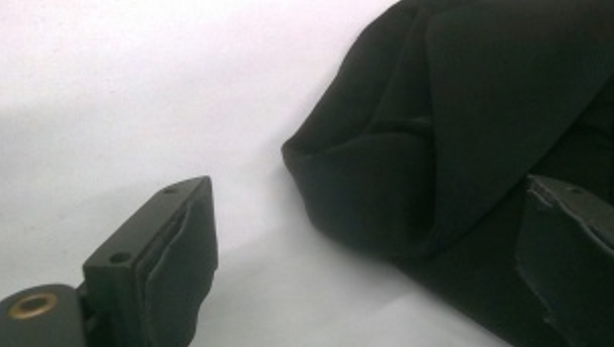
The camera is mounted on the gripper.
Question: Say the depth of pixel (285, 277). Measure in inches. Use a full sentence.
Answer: In this image, the depth of pixel (285, 277) is roughly 5 in.

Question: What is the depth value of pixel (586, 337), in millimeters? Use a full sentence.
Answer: The range from the camera to pixel (586, 337) is 71 mm.

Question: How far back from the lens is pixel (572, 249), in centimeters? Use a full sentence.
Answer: The distance from the camera to pixel (572, 249) is 8 cm.

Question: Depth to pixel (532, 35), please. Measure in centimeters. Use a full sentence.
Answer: Pixel (532, 35) is at a depth of 14 cm.

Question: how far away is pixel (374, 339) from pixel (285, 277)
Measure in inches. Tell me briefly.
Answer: Straight-line distance, pixel (285, 277) to pixel (374, 339): 1 in.

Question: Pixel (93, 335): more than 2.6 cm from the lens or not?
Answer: Yes

